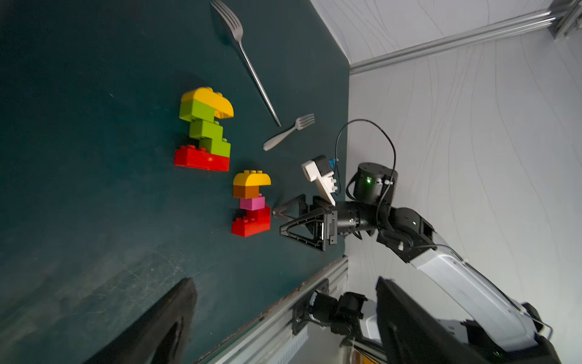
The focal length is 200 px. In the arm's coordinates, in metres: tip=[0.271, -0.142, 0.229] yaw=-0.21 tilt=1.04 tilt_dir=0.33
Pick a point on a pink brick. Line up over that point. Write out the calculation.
Pink brick: at (249, 203)
Spot straight below the gripper: (119, 226)
Offset right in the picture ≈ 0.169 m
Offset up in the picture ≈ 0.005 m
Picture right, in the arm's axes = (cos(yaw), sin(yaw)) = (cos(-0.21), sin(-0.21)) = (0.978, -0.208)
Picture up, in the arm's axes = (-sin(yaw), cos(yaw)) = (0.208, 0.978)
Move = offset right * picture right + offset up * picture up = 0.169 * (0.978, -0.208) + 0.005 * (0.208, 0.978) = (0.166, -0.030) m
Goal = tip + move = (0.271, -0.142) + (0.166, -0.030) = (0.437, -0.172) m
Distance to move = sqrt(0.166^2 + (-0.030)^2) = 0.169 m
Lined up to begin with (within 0.02 m)? 0.169 >= 0.02, so no
